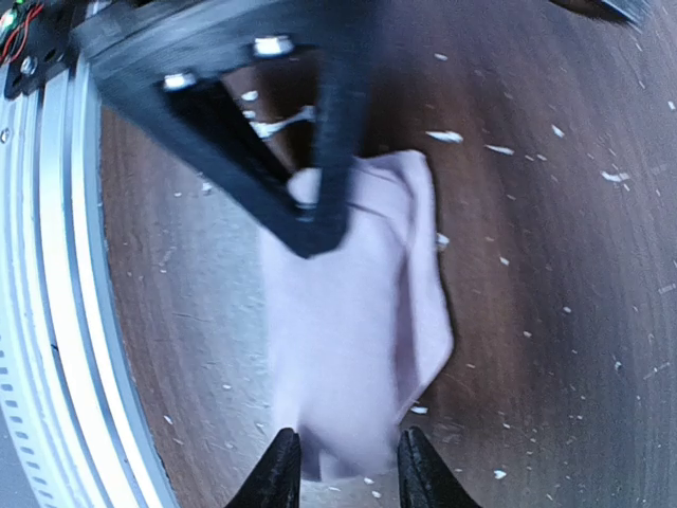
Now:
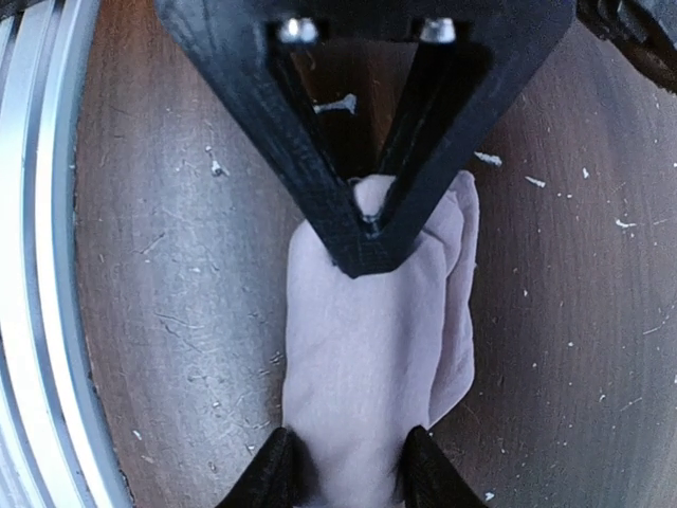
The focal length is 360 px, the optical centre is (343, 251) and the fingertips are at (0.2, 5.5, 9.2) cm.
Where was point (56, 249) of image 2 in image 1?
[95, 271]
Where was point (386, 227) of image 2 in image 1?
[317, 210]
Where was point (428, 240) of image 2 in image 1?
[368, 217]
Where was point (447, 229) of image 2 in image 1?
[386, 204]
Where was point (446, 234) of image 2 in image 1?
[386, 209]
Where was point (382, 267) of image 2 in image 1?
[324, 245]
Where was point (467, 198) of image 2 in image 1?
[416, 176]
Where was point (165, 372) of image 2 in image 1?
[184, 361]
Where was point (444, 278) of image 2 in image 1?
[396, 250]
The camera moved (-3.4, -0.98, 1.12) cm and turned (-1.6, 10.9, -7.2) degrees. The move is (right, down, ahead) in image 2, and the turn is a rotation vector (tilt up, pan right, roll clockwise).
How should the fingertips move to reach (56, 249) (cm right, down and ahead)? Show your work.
Same point in image 1: (95, 271)
Lens distortion: large, but it mostly cancels out here
Without the rotation = (95, 271) rotated by (1.6, -10.9, 7.2) degrees = (-23, 222)
Shift in x = -23 − 56 = -79 px
Pixels from centre = -23 − 343 = -366 px
Depth = (focal length × move right − pixels from centre × move ahead) / shift = (360 × (-3.4) − (-366) × 1.12) / (-79) = (-1224 − (-409.92)) / (-79) = -814.08 / (-79) = 10.3 cm
Right of the camera ≈ -10.5 cm
Down from the camera ≈ -0.1 cm
Offset = (right, down, depth) − fingertips = (-10.5, -0.1, 10.3) − (0.2, 5.5, 9.2) = (-10.7, -5.6, 1.1) cm
Would the fingertips close on that exact spot? no
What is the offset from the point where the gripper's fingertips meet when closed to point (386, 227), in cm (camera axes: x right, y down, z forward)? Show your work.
Same point in image 1: (317, 210)
Lens distortion: small
Without the rotation = (317, 210) rotated by (1.6, -10.9, 7.2) degrees = (253, 191)
Shift in x = 253 − 386 = -133 px
Pixels from centre = 253 − 343 = -90 px
Depth = (focal length × move right − pixels from centre × move ahead) / shift = (360 × (-3.4) − (-90) × 1.12) / (-133) = (-1224 − (-100.8)) / (-133) = -1123.2 / (-133) = 8.4 cm
Right of the camera = (x − centre x) × depth / focal length = (386 − 343) × 8.4 / 360 = 1.0 cm
Down from the camera = (y − centre y) × depth / focal length = (227 − 251) × 8.4 / 360 = -0.6 cm
Offset = (right, down, depth) − fingertips = (1.0, -0.6, 8.4) − (0.2, 5.5, 9.2) = (0.8, -6.1, -0.8) cm
Would the fingertips close on that exact spot? no
